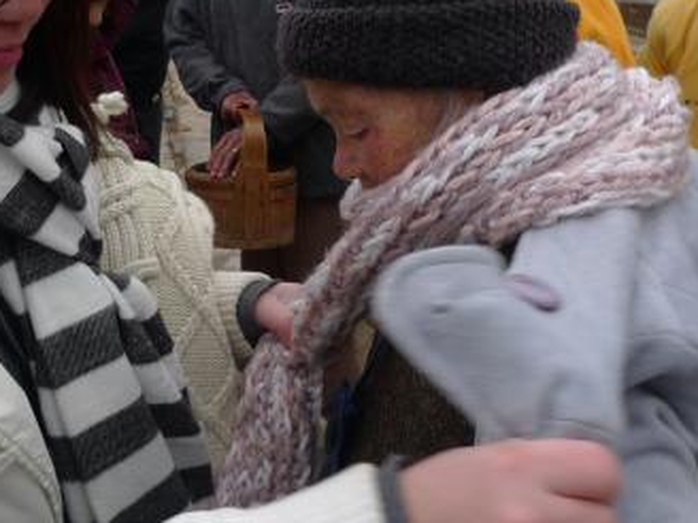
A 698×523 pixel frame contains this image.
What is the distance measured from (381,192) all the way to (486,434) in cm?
33

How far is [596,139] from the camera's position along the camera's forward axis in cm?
94

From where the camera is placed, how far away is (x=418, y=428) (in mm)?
1020

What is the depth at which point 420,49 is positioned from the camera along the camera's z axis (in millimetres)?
1031

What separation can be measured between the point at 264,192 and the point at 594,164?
2.45m

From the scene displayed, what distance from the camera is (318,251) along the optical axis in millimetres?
3663

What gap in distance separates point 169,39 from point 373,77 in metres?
2.92

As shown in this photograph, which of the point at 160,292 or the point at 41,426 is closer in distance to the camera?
the point at 41,426

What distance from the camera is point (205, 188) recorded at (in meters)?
3.35

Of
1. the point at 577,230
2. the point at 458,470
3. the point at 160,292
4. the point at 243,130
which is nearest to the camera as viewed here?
the point at 458,470

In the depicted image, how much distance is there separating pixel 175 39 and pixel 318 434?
2891mm

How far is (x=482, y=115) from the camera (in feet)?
3.17

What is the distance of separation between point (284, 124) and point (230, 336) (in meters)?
1.96

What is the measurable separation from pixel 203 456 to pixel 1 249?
0.39m

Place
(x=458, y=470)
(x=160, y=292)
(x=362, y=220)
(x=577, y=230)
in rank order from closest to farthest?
(x=458, y=470), (x=577, y=230), (x=362, y=220), (x=160, y=292)

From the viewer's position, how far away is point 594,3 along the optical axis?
242 cm

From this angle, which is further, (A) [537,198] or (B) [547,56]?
(B) [547,56]

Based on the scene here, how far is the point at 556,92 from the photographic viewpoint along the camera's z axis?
0.97 metres

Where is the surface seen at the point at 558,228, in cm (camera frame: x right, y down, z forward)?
(17, -3, 86)

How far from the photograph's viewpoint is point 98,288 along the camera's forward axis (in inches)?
43.4

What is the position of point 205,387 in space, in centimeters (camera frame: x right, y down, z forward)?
(-21, 18, 147)

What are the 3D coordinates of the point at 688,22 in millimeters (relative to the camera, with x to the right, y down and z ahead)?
(919, -657, 2963)
